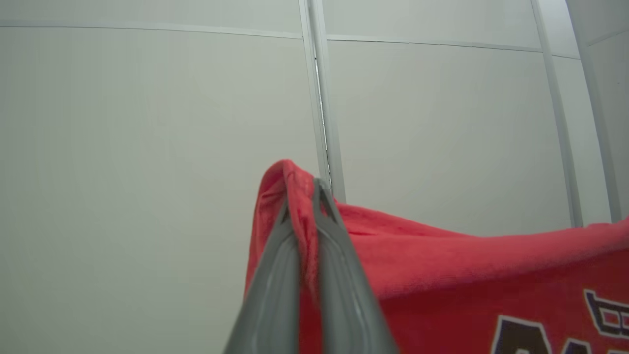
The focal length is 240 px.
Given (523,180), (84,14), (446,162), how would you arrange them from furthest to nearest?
(523,180) > (446,162) > (84,14)

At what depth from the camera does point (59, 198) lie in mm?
515

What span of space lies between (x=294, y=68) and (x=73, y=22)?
0.558 m

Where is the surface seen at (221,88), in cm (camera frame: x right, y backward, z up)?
(-24.6, -64.1, 21.6)

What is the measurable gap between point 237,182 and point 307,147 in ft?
0.719

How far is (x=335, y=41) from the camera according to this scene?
730 millimetres

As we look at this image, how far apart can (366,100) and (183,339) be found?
0.806 m

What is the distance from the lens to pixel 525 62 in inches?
36.52

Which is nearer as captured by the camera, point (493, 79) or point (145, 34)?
point (145, 34)

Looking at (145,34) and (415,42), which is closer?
(145,34)

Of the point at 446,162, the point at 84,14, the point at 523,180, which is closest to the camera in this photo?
the point at 84,14

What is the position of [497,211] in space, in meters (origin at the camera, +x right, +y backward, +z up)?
(0.661, -0.844, -0.152)

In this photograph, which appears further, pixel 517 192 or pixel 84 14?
pixel 517 192

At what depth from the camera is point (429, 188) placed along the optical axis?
0.779 meters

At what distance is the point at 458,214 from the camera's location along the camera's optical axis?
801 mm

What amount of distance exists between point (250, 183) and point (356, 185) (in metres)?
0.305

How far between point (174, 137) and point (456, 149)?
86.9 centimetres

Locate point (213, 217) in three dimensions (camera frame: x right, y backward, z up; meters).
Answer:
(-0.255, -0.610, -0.122)

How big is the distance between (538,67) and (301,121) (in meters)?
1.035

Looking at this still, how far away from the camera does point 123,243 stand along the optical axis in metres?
0.545

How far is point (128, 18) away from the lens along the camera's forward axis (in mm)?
585

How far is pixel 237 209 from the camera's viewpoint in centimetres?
63.0

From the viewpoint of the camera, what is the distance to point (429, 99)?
0.801m
